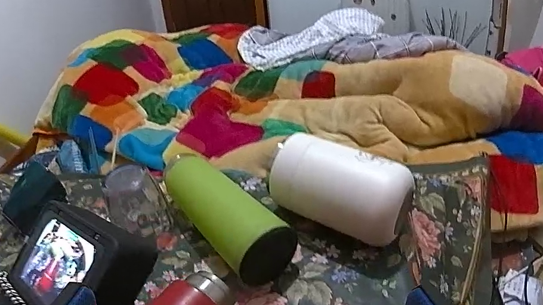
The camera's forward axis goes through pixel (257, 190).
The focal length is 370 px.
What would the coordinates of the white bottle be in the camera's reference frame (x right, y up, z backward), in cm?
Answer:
(9.8, -0.7, -32.1)
